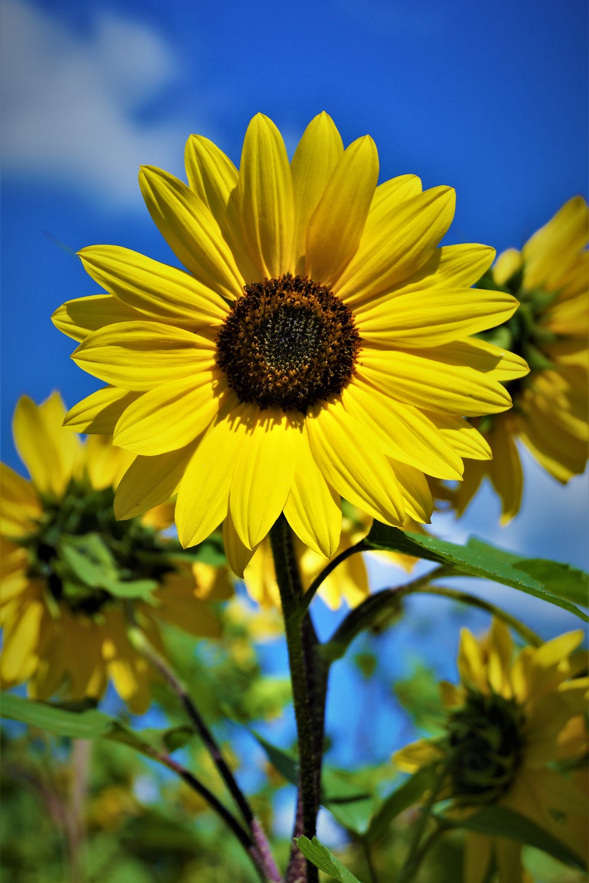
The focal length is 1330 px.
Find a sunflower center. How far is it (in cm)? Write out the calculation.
Position in the image: (93, 550)
Endpoints: (20, 537), (172, 569)
Apparent size = √((172 - 20)² + (569 - 537)²) = 155 px
True size ≈ 4.7 cm
Depth = focal length · true size / apparent size = 1330 · 4.7 / 155 = 40.3 cm
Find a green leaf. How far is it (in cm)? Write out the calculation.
Position in the image: (400, 802)
Endpoints: (366, 838), (432, 769)
Apparent size = √((432 - 366)² + (838 - 769)²) = 95 px
True size ≈ 2.6 cm
Depth = focal length · true size / apparent size = 1330 · 2.6 / 95 = 36.4 cm
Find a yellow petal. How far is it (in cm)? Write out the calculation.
Position in the image: (433, 316)
Endpoints: (359, 327), (517, 304)
Apparent size = √((517 - 359)² + (327 - 304)²) = 160 px
True size ≈ 3.7 cm
Depth = focal length · true size / apparent size = 1330 · 3.7 / 160 = 30.8 cm
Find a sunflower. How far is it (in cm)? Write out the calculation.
Position in the image: (289, 343)
Endpoints: (67, 420), (491, 257)
Apparent size = √((491 - 67)² + (420 - 257)²) = 454 px
True size ≈ 10.6 cm
Depth = focal length · true size / apparent size = 1330 · 10.6 / 454 = 31.1 cm
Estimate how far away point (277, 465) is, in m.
0.302
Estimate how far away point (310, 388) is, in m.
0.316
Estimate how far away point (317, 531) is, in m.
0.293
